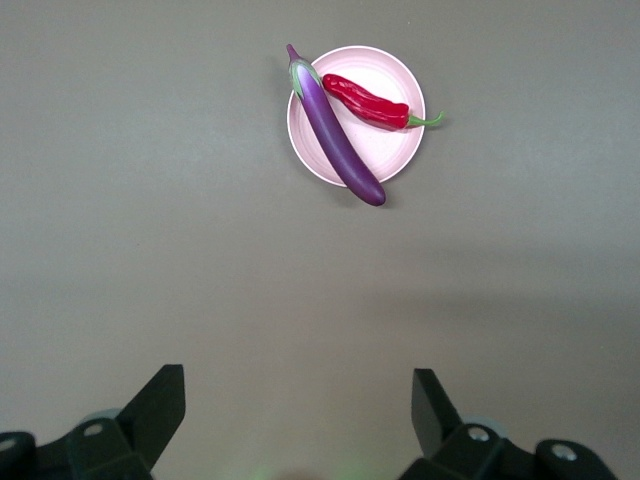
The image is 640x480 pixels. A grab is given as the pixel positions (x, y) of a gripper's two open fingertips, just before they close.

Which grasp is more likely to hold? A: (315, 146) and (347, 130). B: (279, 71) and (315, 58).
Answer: A

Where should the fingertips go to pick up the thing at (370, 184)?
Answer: [[310, 142], [345, 120]]

